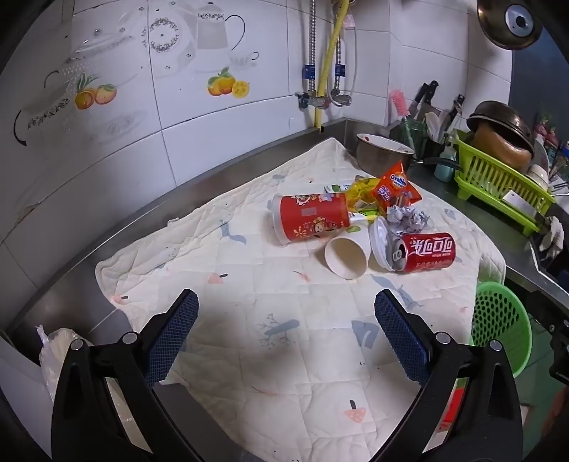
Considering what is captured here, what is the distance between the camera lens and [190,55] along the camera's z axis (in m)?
0.246

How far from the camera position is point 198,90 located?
29.6 cm

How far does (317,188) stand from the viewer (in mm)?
540

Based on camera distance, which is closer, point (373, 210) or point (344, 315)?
point (344, 315)

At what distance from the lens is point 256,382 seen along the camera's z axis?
0.216 m

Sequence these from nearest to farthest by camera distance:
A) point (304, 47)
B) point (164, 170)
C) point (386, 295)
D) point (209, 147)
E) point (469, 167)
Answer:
point (386, 295)
point (164, 170)
point (209, 147)
point (304, 47)
point (469, 167)

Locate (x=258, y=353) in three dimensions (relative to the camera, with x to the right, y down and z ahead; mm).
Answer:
(-36, 158, 247)

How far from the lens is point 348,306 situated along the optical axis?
0.976ft

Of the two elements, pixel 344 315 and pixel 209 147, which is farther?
pixel 209 147

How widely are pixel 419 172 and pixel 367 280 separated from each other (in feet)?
1.790

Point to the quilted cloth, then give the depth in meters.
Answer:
[249, 320], 0.283 meters

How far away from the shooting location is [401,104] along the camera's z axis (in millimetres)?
572

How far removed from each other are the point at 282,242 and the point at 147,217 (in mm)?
236

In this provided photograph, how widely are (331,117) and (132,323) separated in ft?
2.561

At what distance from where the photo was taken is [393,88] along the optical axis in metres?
0.589

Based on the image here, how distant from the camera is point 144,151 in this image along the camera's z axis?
0.899 ft

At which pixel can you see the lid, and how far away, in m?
(379, 245), 0.314 m

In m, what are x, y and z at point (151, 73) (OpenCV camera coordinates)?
(-0.200, -0.232, 0.215)

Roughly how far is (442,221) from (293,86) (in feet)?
1.624
